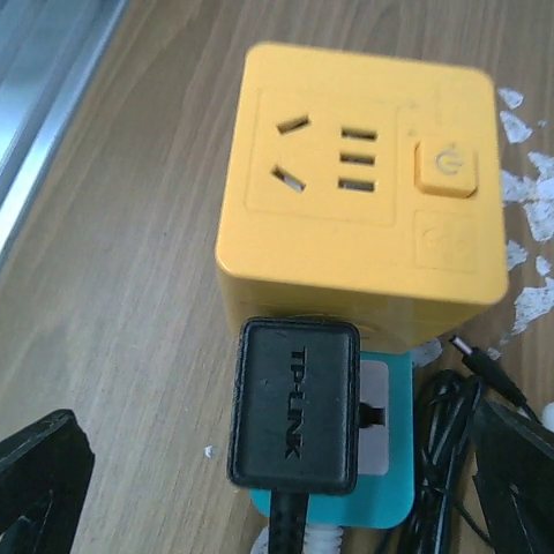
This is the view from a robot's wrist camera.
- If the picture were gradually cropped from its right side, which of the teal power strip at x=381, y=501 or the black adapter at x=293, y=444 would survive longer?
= the black adapter
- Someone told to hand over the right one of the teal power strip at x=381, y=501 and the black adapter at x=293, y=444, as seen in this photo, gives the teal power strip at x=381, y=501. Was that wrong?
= no
